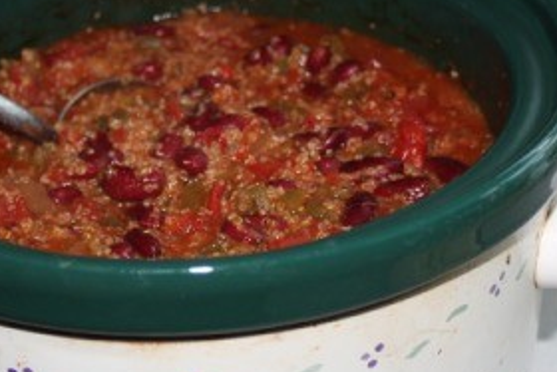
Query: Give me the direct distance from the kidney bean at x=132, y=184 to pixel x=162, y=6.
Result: Straight line: 0.123 m.
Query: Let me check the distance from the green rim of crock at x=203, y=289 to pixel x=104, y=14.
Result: About 0.241 m, straight-line.
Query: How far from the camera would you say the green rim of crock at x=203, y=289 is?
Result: 0.563 m, roughly.
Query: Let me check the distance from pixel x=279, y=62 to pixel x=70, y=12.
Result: Just about 0.079 m.
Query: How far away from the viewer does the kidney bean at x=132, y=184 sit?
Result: Maybe 0.688 m.
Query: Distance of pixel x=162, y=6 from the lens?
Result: Roughly 0.793 m from the viewpoint.
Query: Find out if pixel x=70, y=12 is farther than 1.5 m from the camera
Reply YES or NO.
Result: NO.
